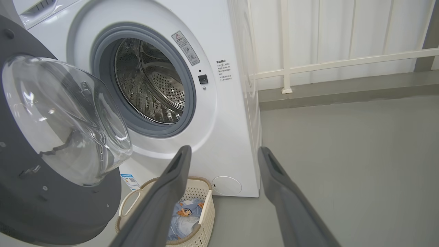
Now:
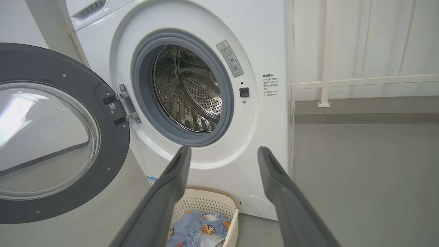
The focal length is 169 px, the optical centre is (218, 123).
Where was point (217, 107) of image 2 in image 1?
[184, 99]
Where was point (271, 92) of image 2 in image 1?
[226, 77]
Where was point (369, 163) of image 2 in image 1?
[326, 138]
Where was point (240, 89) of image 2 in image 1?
[199, 76]
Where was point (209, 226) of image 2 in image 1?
[186, 209]
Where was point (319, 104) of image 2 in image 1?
[282, 91]
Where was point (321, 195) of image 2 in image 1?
[287, 169]
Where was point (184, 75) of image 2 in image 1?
[149, 70]
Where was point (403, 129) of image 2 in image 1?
[355, 106]
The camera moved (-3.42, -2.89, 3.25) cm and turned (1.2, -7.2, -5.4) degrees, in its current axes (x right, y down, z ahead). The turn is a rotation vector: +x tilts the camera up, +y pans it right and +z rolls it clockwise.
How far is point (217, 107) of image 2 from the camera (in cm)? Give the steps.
Same point in image 1: (184, 99)
Lens distortion: small
Without the rotation = (184, 99) rotated by (-1.2, 7.2, 5.4) degrees = (208, 101)
Parallax in x = 208 - 217 = -9 px, too small to triangulate
Depth ≈ 80.3 cm
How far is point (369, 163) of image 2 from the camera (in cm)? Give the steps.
Same point in image 1: (326, 138)
Lens distortion: too large to triangulate
Depth ≈ 69.8 cm
